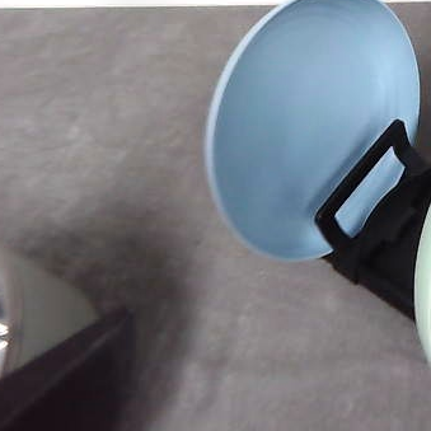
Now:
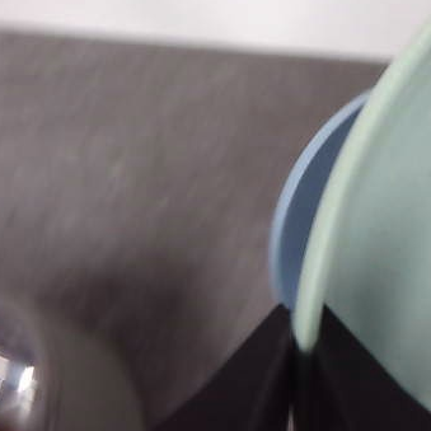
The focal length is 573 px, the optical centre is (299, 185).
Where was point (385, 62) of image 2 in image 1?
hidden
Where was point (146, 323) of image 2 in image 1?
[111, 265]
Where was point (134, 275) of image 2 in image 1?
[96, 224]
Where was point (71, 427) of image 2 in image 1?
[34, 341]
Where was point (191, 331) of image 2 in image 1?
[153, 267]
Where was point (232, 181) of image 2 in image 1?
[184, 129]
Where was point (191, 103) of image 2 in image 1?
[141, 62]
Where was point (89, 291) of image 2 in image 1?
[55, 243]
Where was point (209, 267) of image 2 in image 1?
[166, 209]
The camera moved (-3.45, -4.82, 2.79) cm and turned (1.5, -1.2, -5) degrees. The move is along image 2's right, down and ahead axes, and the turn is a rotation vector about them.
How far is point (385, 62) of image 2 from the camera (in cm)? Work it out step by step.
Match in image 1: hidden, so can't triangulate
Depth ≈ 61.8 cm
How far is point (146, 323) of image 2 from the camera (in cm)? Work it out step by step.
Match in image 1: (111, 265)
Lens distortion: small
With the camera's turn undone = (111, 265) rotated by (-1.5, 1.2, 5) degrees = (117, 264)
Shift in y = 264 - 323 = -59 px
Pixels from centre = 264 - 185 = 79 px
Depth = (focal length · move down - pixels from centre · move ahead) / shift = (573 · (-4.82) - 79 · 2.79) / (-59) = (-2761.86 - 220.41) / (-59) = -2982.27 / (-59) = 50.5 cm
